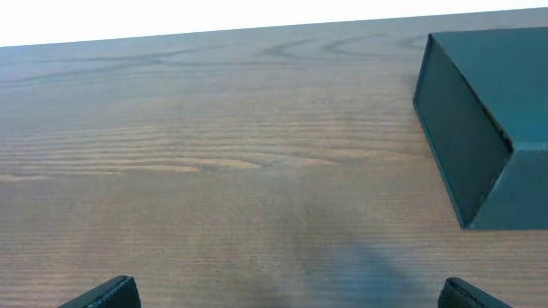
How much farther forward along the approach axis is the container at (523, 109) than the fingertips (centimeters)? 13.9 centimeters
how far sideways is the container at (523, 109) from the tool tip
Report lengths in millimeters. Right 156 millimeters
